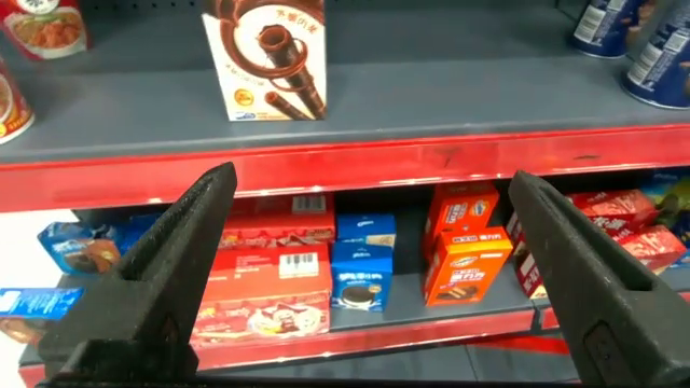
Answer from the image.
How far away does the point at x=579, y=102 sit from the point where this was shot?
roughly 34.0 cm
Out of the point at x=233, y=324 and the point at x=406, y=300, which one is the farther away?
the point at x=406, y=300
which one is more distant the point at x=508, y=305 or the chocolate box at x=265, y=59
the point at x=508, y=305
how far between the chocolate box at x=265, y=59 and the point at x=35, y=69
roughly 28.2 cm
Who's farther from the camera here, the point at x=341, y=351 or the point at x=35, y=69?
the point at x=341, y=351
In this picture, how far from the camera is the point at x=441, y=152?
roughly 28.5 cm
